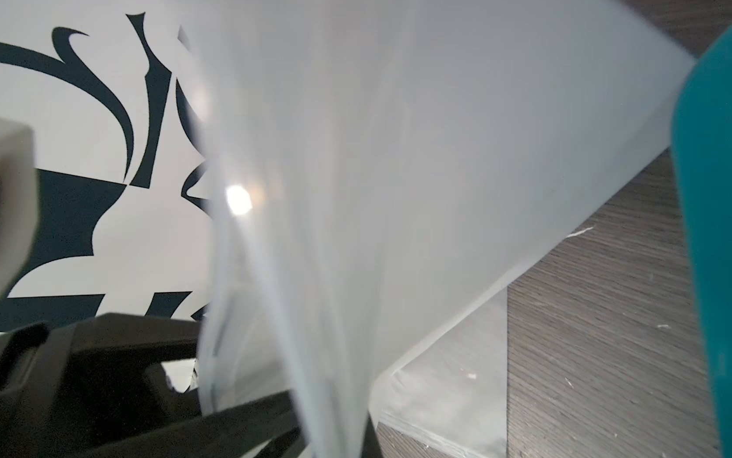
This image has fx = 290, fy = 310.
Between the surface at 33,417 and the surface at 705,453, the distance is 27.3 cm.
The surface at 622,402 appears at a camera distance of 16.6 cm.
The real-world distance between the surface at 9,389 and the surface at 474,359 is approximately 23.9 cm.
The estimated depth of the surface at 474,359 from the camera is 22.2 cm.
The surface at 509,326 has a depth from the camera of 20.9 cm.
